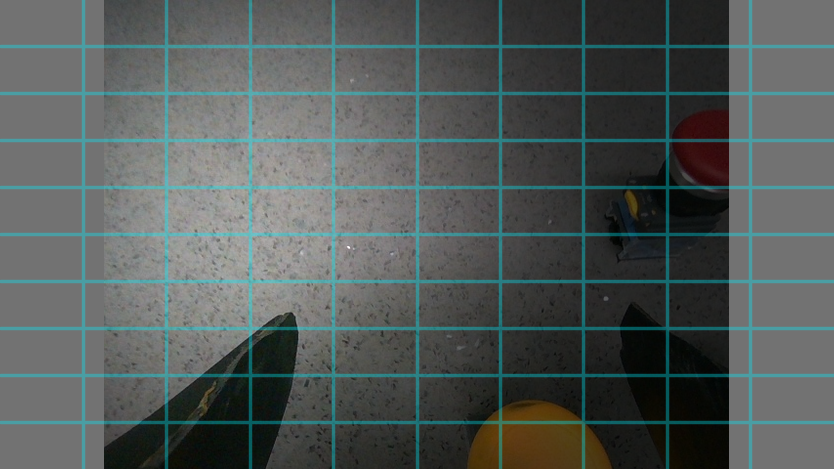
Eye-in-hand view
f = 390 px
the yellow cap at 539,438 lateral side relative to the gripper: right
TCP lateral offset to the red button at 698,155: right: 97 mm
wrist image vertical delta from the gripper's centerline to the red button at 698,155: up: 24 mm
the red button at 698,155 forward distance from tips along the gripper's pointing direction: 64 mm
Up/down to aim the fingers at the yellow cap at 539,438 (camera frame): down
